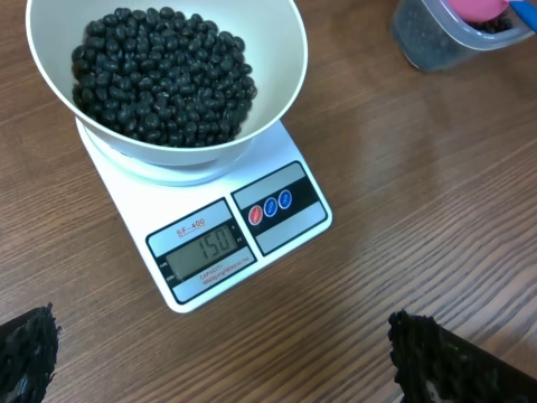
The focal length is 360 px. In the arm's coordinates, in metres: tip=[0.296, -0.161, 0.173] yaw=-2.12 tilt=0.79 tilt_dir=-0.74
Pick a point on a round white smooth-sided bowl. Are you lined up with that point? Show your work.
Round white smooth-sided bowl: pixel (263, 21)
Going straight down, the gripper lands at: (184, 322)
Offset right in the picture ≈ 0.042 m
Offset up in the picture ≈ 0.213 m
Picture right, in the arm's axes = (cos(yaw), sin(yaw)) = (cos(-2.12), sin(-2.12)) = (-0.522, -0.853)
Picture up, in the arm's axes = (-sin(yaw), cos(yaw)) = (0.853, -0.522)
Move = offset right · picture right + offset up · picture up = 0.042 · (-0.522, -0.853) + 0.213 · (0.853, -0.522) = (0.160, -0.147) m
Goal = tip + move = (0.296, -0.161) + (0.160, -0.147) = (0.456, -0.308) m
Length of the move = √(0.160² + (-0.147)²) = 0.217 m
Lined up (within 0.02 m)? 0.217 ≥ 0.02, so no
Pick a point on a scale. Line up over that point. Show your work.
Scale: pixel (222, 214)
Going straight down, the gripper lands at: (184, 322)
Offset right in the picture ≈ 0.022 m
Offset up in the picture ≈ 0.078 m
Picture right, in the arm's axes = (cos(yaw), sin(yaw)) = (cos(-2.12), sin(-2.12)) = (-0.522, -0.853)
Picture up, in the arm's axes = (-sin(yaw), cos(yaw)) = (0.853, -0.522)
Move = offset right · picture right + offset up · picture up = 0.022 · (-0.522, -0.853) + 0.078 · (0.853, -0.522) = (0.055, -0.059) m
Goal = tip + move = (0.296, -0.161) + (0.055, -0.059) = (0.351, -0.220) m
Length of the move = √(0.055² + (-0.059)²) = 0.081 m
Lined up before the move (within 0.02 m)? 0.081 ≥ 0.02, so no
